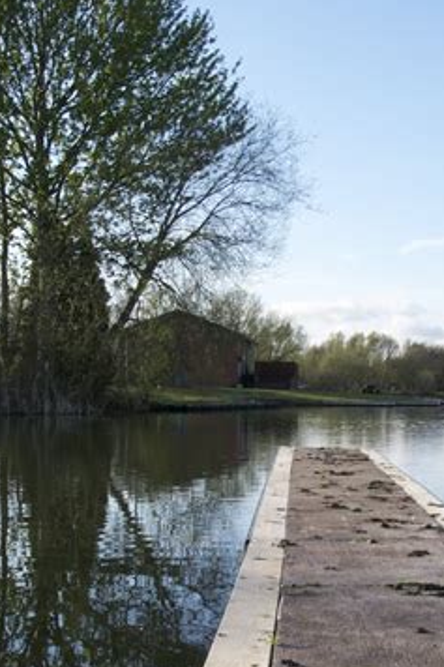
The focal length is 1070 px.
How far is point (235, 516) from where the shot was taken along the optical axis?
41.9 feet

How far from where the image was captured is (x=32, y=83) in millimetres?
31817

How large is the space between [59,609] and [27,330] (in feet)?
88.8

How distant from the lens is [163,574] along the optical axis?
8.91 m

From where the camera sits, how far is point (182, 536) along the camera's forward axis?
11013 millimetres

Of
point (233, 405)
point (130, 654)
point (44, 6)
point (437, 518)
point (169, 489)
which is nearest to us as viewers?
point (130, 654)

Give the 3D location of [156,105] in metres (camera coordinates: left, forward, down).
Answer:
(1.89, 32.56, -6.62)

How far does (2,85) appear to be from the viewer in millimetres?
31498

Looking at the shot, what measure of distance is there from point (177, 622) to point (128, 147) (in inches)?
1036

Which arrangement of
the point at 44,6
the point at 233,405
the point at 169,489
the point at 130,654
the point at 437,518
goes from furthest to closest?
the point at 233,405 > the point at 44,6 > the point at 169,489 > the point at 437,518 > the point at 130,654

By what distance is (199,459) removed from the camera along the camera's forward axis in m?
21.3

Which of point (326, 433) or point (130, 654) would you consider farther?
point (326, 433)

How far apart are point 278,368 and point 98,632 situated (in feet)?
240

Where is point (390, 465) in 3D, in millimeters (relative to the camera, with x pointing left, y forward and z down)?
(-2834, 17800, 2217)

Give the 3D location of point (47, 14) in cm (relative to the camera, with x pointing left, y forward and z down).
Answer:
(478, 3126, -878)

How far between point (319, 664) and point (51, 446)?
61.2 feet

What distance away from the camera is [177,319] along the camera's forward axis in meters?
35.9

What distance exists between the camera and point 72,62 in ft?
103

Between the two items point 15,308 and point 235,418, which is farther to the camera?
point 235,418

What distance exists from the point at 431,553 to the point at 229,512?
480 cm

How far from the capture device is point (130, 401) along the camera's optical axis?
39.1 meters

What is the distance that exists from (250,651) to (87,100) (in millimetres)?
27489

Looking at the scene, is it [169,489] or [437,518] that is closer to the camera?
[437,518]
